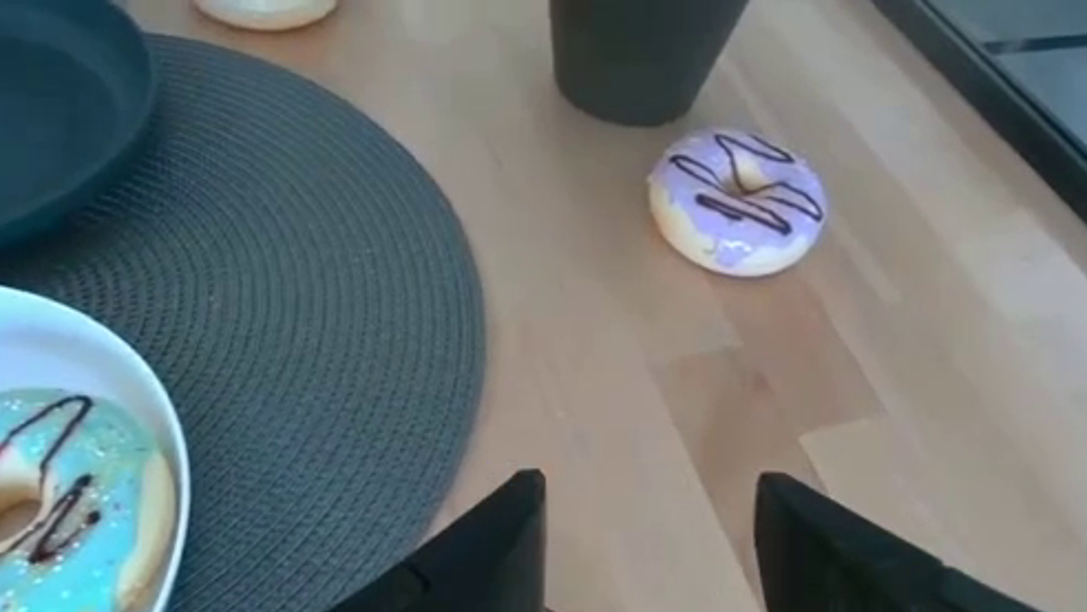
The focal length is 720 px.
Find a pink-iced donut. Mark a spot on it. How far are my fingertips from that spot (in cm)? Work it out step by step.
Where the fingertips would meet: pixel (660, 519), depth ≈ 10.9 cm
Pink-iced donut: pixel (736, 197), depth ≈ 32.2 cm
Forward = object depth - fingertip depth = 32.2 - 10.9 = 21.3 cm
Right of the fingertips ≈ 5.5 cm
Down from the fingertips ≈ -10.8 cm
Distance = √(forward² + right² + down²) = √(21.3² + 5.5² + (-10.8)²) = 24.5 cm
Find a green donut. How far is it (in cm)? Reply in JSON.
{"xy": [7, 513], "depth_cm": 21.0}
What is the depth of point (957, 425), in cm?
30.6
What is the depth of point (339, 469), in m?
0.25
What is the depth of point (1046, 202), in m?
0.41
